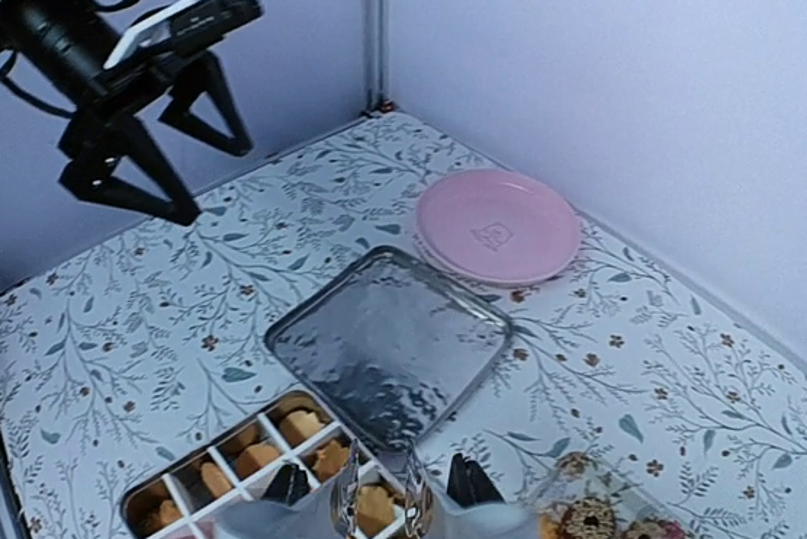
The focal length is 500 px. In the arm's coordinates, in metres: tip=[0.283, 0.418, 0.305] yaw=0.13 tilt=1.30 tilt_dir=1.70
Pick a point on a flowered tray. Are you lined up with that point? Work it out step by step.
Flowered tray: pixel (582, 478)
Where the gripper would land if lowered vertically: below the image
Offset right in the image ≈ 0.167 m
Offset up in the image ≈ 0.093 m
Image right, in the arm's axes = (cos(yaw), sin(yaw)) = (cos(0.13), sin(0.13)) = (0.992, 0.130)
Image up, in the arm's axes = (-sin(yaw), cos(yaw)) = (-0.130, 0.992)
Move = offset right * image right + offset up * image up = 0.167 * (0.992, 0.130) + 0.093 * (-0.130, 0.992) = (0.154, 0.114) m
Target = tip + move = (0.283, 0.418) + (0.154, 0.114) = (0.437, 0.532) m
Distance to move = sqrt(0.154^2 + 0.114^2) = 0.192 m
Lined up (within 0.02 m)? 0.192 >= 0.02, so no
